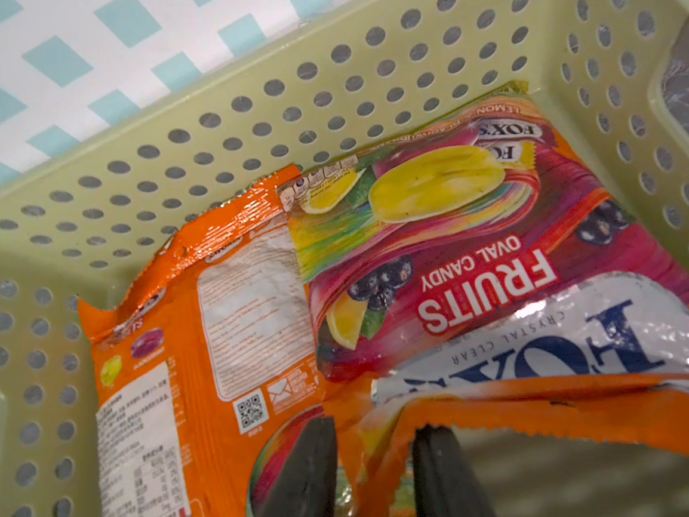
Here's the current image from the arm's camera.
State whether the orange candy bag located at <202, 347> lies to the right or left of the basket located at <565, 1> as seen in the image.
Left.
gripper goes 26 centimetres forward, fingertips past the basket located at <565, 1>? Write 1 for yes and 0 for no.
1
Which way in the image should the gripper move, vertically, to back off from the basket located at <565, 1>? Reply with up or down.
Down.
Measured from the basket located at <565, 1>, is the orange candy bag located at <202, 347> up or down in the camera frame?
Down.
